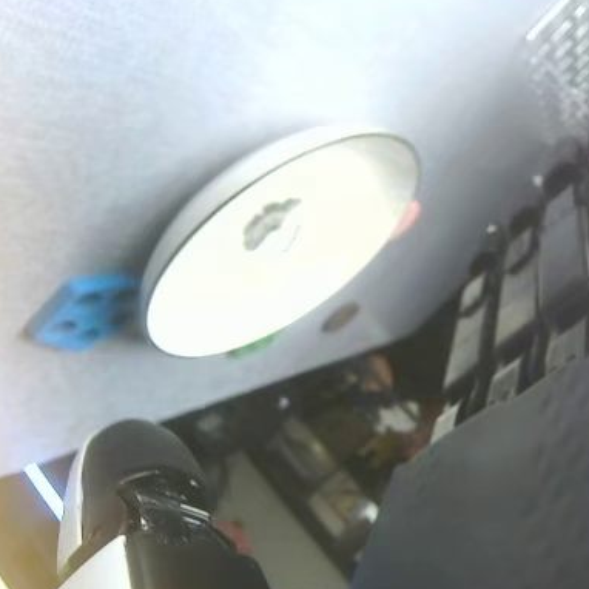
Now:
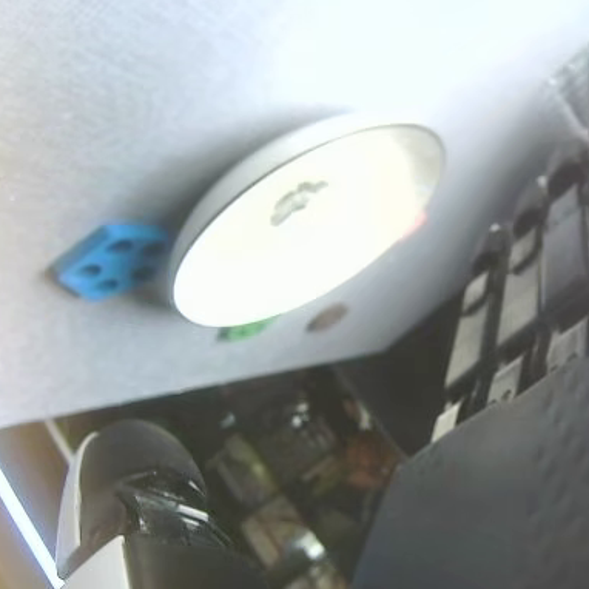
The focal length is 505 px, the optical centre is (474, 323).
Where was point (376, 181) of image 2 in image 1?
[350, 188]
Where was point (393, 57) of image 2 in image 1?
[337, 63]
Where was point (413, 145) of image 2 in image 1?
[379, 153]
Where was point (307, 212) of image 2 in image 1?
[283, 231]
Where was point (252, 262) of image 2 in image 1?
[235, 288]
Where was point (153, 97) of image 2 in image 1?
[74, 158]
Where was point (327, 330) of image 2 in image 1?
[343, 328]
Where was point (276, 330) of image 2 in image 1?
[289, 338]
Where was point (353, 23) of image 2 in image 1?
[278, 40]
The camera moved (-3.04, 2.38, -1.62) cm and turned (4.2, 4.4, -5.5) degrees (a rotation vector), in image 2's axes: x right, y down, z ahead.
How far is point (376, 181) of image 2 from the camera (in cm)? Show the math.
Same point in image 1: (350, 188)
Lens distortion: small
Corrected for the turn = (350, 188) rotated by (-4.2, -4.4, 5.5) degrees = (323, 211)
Parallax in x = 323 - 376 = -53 px
Pixels from centre = 323 - 474 = -151 px
Depth = (focal length * move right - pixels from centre * move ahead) / parallax = (505 * (-3.04) - (-151) * (-1.62)) / (-53) = (-1535.2 - 244.62) / (-53) = -1779.82 / (-53) = 33.6 cm
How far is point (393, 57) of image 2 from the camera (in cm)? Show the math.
Same point in image 1: (337, 63)
Lens distortion: small
Corrected for the turn = (337, 63) rotated by (-4.2, -4.4, 5.5) degrees = (324, 90)
Parallax in x = 324 - 393 = -69 px
Pixels from centre = 324 - 474 = -150 px
Depth = (focal length * move right - pixels from centre * move ahead) / parallax = (505 * (-3.04) - (-150) * (-1.62)) / (-69) = (-1535.2 - 243) / (-69) = -1778.2 / (-69) = 25.8 cm
